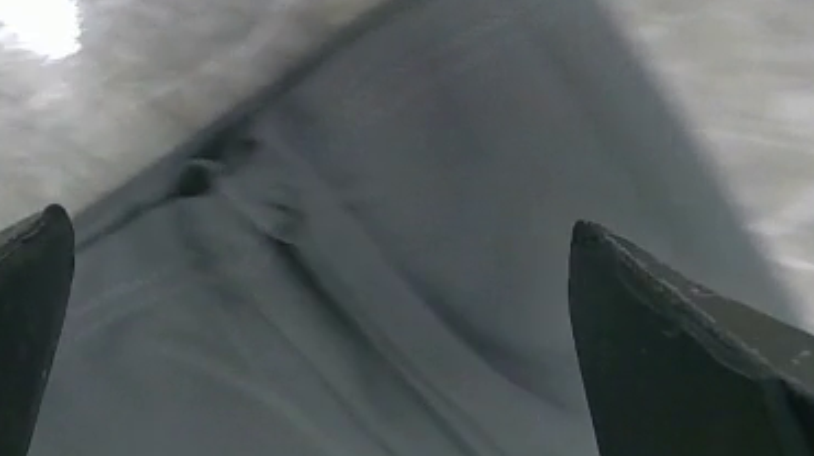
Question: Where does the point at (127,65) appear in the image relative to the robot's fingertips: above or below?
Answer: Above.

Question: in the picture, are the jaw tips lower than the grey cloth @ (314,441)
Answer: No.

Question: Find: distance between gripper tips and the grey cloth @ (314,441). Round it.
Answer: Roughly 0.12m.

